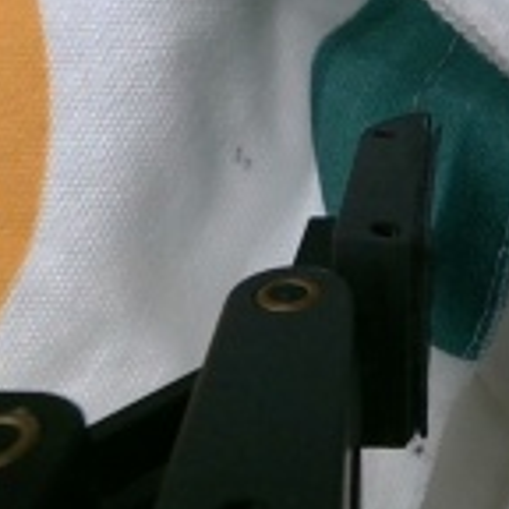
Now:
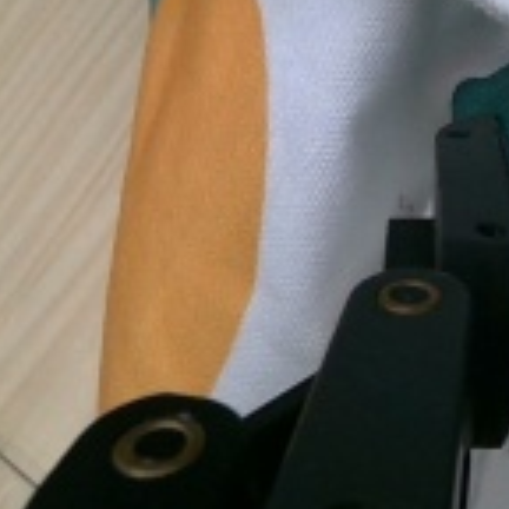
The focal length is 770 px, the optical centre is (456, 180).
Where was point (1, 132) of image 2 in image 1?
out of view
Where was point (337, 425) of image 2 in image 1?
on the gripper
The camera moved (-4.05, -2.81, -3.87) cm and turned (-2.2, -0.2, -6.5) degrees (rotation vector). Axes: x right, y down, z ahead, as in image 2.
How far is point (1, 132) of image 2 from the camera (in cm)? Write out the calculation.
Match in image 1: out of view, so can't triangulate
Estimated depth ≈ 24.1 cm
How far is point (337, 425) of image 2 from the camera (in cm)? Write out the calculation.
Match in image 1: it moves with the camera, so can't triangulate
Estimated depth ≈ 5.8 cm
